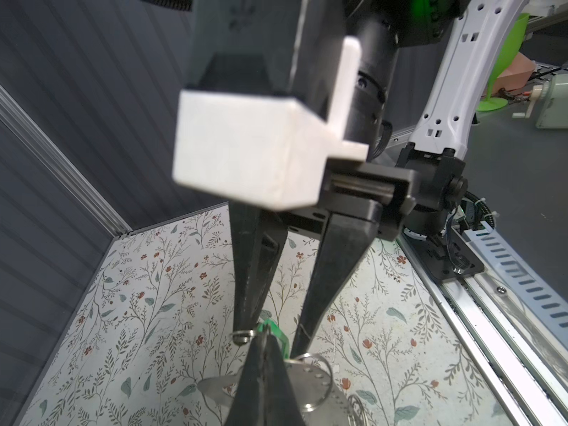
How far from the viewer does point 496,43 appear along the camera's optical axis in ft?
0.98

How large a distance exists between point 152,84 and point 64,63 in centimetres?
17.6

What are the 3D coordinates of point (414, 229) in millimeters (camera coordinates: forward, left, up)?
(419, -213, -26)

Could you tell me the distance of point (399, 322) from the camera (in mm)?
353

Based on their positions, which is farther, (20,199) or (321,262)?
(20,199)

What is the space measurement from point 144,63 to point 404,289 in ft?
2.09

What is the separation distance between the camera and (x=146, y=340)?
0.42 meters

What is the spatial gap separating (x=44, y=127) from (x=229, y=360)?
2.184 feet

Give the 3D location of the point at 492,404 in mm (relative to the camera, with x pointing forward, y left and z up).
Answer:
(278, -222, -192)

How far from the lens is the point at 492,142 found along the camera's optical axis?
1.824 ft

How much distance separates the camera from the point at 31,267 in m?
0.47

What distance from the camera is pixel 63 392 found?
0.39m

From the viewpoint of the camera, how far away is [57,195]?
1.870ft

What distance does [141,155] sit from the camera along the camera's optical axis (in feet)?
1.99

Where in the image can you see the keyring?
(312, 384)

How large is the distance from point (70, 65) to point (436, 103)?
2.243 feet

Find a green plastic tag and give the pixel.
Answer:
(277,331)

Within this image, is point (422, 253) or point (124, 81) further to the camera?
point (124, 81)
